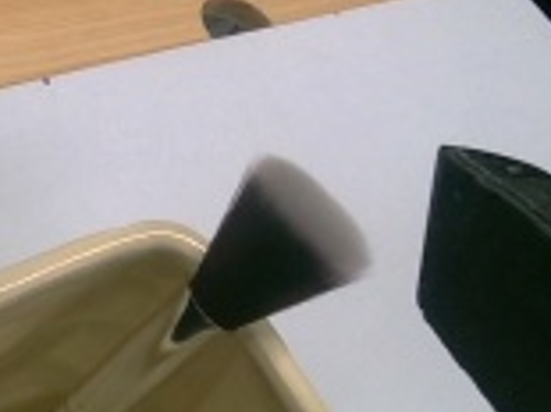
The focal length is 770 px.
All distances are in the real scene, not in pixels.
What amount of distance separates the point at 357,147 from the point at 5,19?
0.185 metres

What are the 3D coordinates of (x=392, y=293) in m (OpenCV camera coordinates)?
(0.050, 0.038, 0.361)

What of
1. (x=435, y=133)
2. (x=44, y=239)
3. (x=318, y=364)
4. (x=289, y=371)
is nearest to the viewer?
(x=289, y=371)

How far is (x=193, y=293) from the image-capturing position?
145mm

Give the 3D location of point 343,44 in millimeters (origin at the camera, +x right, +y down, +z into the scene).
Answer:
(35, -90, 443)

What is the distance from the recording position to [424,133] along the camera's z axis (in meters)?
0.437

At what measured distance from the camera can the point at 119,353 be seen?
155 millimetres

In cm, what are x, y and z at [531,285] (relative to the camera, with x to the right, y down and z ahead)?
(2.7, 0.9, 9.1)

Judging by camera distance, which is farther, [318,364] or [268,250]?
[318,364]

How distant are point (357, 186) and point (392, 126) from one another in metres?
0.056

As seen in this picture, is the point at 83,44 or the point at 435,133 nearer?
the point at 83,44

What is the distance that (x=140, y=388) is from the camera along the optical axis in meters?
0.155

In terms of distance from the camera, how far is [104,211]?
300 millimetres

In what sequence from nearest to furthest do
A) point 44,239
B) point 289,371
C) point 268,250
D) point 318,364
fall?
point 268,250 < point 289,371 < point 44,239 < point 318,364

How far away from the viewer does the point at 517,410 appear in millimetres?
94

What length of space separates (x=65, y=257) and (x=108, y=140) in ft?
0.580

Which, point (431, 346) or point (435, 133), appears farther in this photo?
point (435, 133)

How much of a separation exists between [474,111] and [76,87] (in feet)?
0.803

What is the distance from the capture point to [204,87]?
1.207 ft

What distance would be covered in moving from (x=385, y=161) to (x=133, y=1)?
6.14 inches

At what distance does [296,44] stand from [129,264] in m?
0.280

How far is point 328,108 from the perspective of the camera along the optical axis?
40.7cm

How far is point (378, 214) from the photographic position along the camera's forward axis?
0.384 metres
